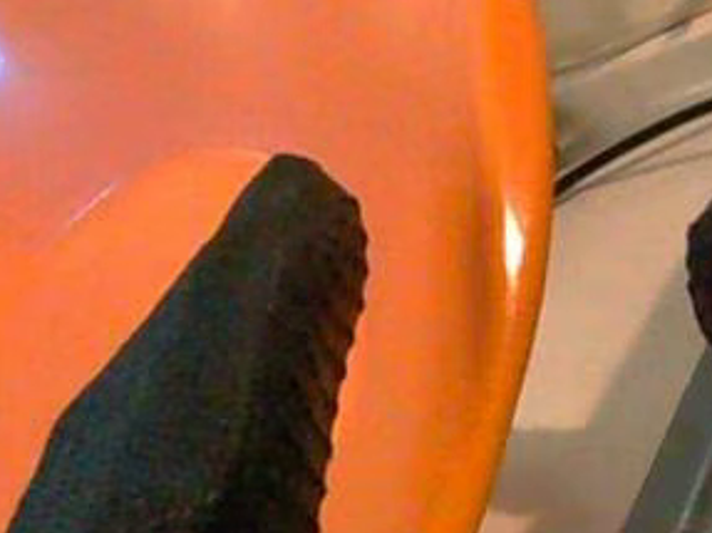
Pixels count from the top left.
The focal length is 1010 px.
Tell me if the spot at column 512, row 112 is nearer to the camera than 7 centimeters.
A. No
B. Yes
A. No
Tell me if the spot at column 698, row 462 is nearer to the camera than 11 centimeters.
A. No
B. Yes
A. No
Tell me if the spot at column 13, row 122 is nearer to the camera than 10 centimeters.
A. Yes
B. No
B. No
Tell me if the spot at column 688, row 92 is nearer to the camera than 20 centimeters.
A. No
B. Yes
A. No
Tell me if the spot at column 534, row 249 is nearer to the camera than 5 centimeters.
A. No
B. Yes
A. No
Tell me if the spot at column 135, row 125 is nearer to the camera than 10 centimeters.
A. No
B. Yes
A. No
